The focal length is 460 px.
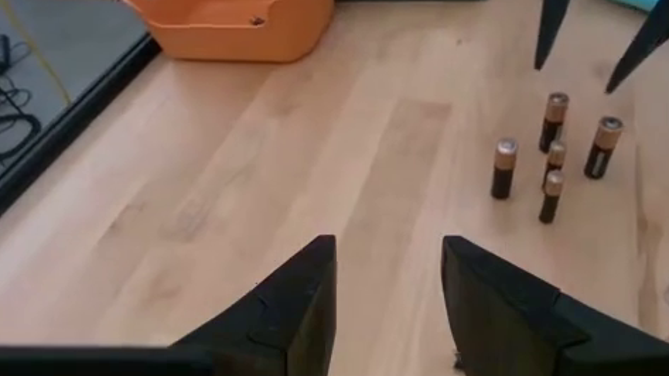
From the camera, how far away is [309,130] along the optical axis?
0.403 meters

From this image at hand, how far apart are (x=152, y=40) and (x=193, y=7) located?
7.3 cm

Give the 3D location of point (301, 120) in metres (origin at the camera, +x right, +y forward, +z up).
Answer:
(-0.029, 0.413, 0.061)

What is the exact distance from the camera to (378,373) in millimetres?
261

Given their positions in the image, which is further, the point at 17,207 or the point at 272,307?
the point at 17,207

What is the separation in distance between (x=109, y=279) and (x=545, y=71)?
15.52 inches

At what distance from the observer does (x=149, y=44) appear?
0.519m

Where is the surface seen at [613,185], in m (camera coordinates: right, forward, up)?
(0.194, 0.310, 0.002)

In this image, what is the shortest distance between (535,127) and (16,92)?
2581 millimetres

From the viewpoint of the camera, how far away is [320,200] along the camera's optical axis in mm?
351

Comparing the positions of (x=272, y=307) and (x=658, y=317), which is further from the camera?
(x=658, y=317)

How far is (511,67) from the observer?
40.8 cm

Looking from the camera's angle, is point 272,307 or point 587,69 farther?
point 587,69

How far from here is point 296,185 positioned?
1.197 feet

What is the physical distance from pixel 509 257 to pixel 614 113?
161mm

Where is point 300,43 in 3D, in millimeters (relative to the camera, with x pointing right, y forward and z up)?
(-34, 457, 145)

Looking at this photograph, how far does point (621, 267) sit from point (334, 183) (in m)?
0.202

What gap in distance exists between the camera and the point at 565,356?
57 mm

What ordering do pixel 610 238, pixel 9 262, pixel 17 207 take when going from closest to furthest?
pixel 610 238
pixel 9 262
pixel 17 207

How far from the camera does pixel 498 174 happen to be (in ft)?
0.987

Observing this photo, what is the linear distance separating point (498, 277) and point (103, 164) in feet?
1.384

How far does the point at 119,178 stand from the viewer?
0.409 metres

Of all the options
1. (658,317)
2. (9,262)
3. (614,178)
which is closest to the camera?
(658,317)
